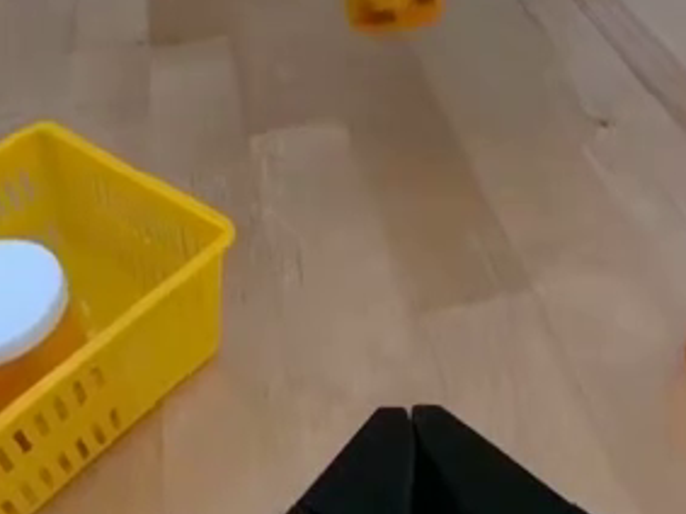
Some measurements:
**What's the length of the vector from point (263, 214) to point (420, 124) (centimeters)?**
9.0 centimeters

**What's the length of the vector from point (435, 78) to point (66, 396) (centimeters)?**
25.4 centimeters

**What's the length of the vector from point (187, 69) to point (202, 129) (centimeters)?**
6.0 centimeters

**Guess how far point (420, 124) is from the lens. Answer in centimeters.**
37.2 centimeters

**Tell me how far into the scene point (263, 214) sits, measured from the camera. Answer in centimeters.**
33.6 centimeters

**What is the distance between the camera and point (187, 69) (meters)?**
0.428 meters

